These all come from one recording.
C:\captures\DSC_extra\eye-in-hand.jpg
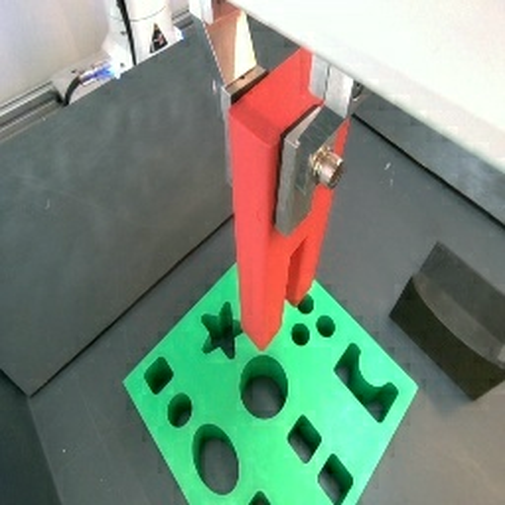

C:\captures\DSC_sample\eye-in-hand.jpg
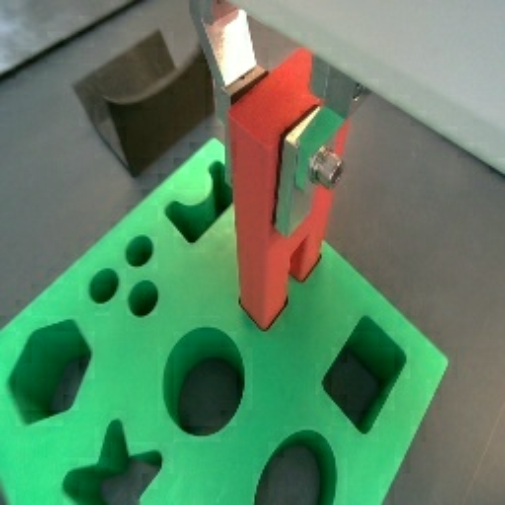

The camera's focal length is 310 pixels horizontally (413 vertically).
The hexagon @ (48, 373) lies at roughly 234 mm from the camera.
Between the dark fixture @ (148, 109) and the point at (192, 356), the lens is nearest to the point at (192, 356).
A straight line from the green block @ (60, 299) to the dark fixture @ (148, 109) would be 160 mm long.
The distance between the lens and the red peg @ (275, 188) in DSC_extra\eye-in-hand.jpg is 132 mm.
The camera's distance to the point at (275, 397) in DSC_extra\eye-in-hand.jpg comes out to 379 mm.
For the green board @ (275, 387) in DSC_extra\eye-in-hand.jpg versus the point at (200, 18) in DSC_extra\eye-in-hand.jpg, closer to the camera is the point at (200, 18) in DSC_extra\eye-in-hand.jpg.
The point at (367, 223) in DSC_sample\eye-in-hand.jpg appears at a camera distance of 309 mm.
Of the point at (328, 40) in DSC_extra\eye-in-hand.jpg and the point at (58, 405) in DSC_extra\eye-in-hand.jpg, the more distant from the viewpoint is the point at (58, 405) in DSC_extra\eye-in-hand.jpg.
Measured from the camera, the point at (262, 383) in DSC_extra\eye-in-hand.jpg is 386 mm away.
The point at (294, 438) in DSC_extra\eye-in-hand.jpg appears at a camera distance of 355 mm.
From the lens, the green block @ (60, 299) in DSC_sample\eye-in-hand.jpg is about 223 mm away.
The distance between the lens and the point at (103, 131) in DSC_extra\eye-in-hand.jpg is 404 mm.
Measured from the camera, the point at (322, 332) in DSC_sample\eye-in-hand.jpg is 212 mm away.
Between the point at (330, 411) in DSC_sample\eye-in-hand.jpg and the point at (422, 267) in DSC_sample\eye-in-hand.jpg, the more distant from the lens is the point at (422, 267) in DSC_sample\eye-in-hand.jpg.
